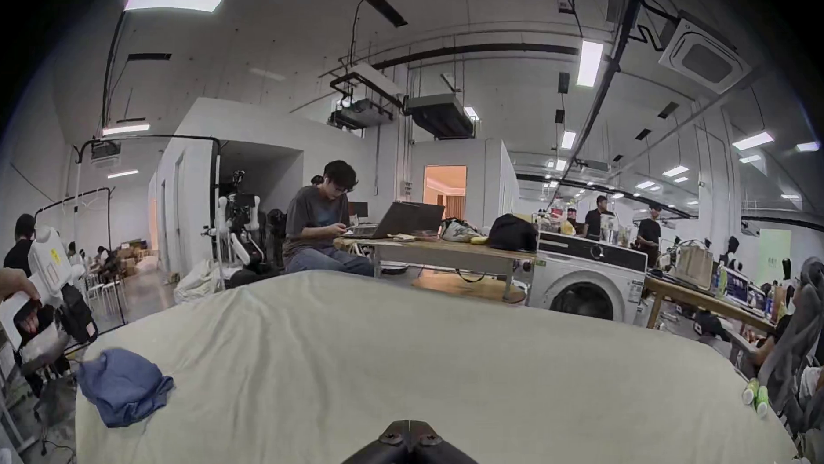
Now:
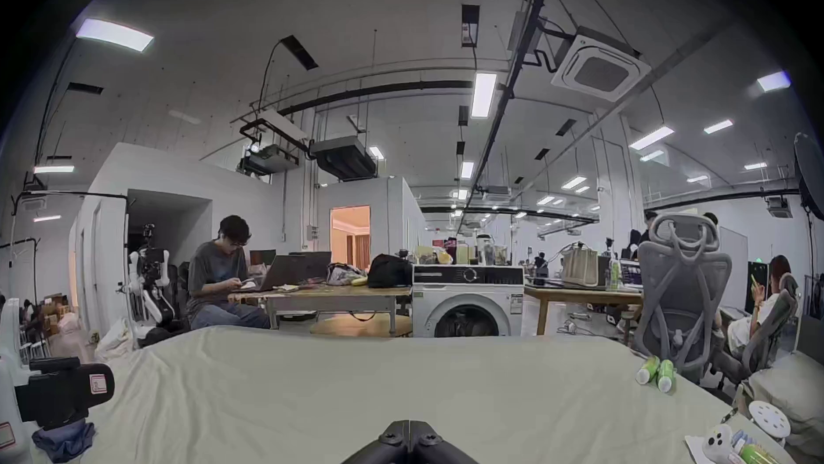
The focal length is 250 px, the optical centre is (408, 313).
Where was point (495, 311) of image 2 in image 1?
[614, 294]
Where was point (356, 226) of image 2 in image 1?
[448, 186]
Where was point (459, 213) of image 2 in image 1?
[554, 185]
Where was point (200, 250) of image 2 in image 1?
[301, 194]
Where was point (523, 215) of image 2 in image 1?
[619, 196]
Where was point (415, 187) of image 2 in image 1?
[511, 152]
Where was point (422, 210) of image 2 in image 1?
[517, 176]
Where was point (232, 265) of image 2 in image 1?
[335, 211]
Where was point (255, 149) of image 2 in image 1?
[346, 103]
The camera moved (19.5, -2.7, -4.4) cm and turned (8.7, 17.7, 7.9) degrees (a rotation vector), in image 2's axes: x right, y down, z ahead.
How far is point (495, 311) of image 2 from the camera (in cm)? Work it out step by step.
In image 1: (614, 294)
Lens distortion: too large to triangulate
Depth ≈ 124.7 cm
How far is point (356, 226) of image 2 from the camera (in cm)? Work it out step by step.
In image 1: (448, 186)
Lens distortion: too large to triangulate
Depth ≈ 664.0 cm
